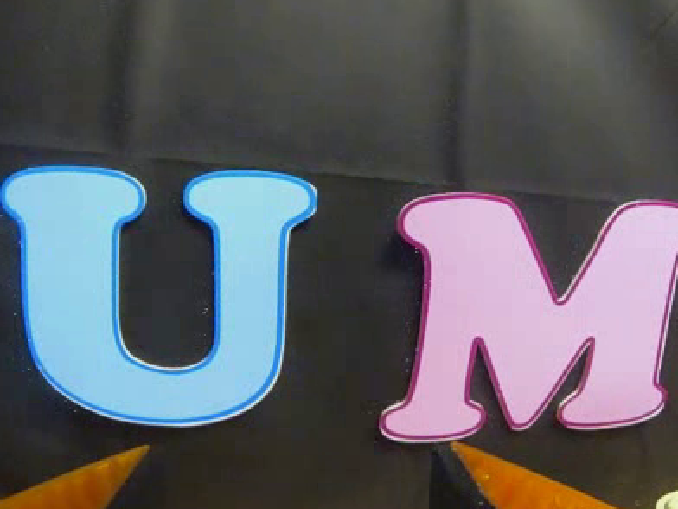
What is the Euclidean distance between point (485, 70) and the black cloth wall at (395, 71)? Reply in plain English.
9.6 centimeters
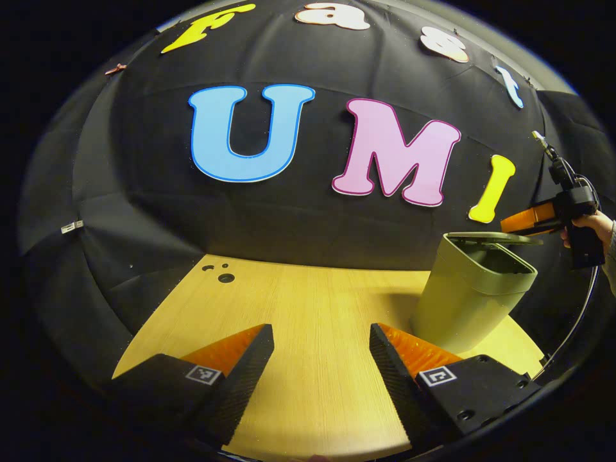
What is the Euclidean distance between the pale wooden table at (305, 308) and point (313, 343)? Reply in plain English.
12.9 centimeters
